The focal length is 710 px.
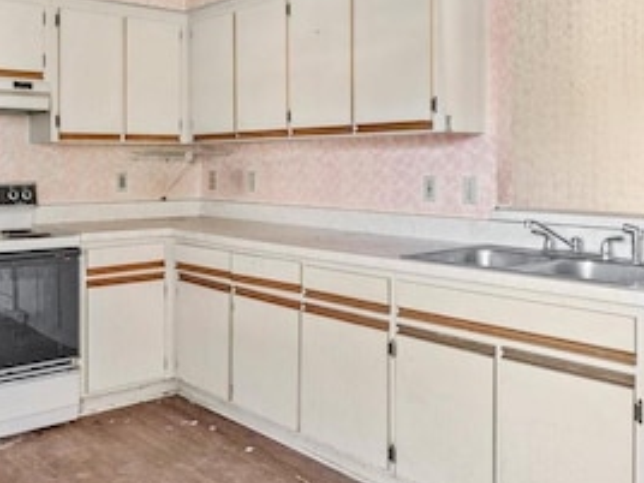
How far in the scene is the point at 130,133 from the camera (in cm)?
409

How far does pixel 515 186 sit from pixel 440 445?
51.4 inches

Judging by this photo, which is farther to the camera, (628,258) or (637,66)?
(637,66)

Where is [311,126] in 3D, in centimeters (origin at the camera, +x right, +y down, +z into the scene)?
(-7, -60, 364)

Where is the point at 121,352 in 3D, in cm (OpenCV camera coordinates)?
(-108, 58, 376)

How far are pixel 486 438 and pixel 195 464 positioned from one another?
1.29 m

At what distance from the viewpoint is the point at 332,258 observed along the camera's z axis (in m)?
3.06

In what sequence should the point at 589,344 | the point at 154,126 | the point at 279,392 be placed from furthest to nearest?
the point at 154,126
the point at 279,392
the point at 589,344

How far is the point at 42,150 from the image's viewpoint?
13.0ft

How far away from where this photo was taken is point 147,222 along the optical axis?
4.40 meters

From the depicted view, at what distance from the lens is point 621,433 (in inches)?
91.4

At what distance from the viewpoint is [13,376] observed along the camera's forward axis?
335cm

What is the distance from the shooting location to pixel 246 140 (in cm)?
407

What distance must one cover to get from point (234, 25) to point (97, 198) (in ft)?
4.42

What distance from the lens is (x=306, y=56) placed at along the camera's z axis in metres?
3.62

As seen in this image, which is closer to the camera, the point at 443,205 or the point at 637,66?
the point at 443,205

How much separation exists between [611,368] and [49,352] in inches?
99.1

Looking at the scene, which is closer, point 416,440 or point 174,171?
point 416,440

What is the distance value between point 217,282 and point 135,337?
1.89 ft

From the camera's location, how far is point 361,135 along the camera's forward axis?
3.41 meters

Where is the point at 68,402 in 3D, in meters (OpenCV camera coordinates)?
(-1.29, 0.81, 3.56)

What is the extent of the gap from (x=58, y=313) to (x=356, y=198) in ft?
5.43

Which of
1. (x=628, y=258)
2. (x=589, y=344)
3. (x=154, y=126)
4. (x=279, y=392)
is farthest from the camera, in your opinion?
(x=154, y=126)
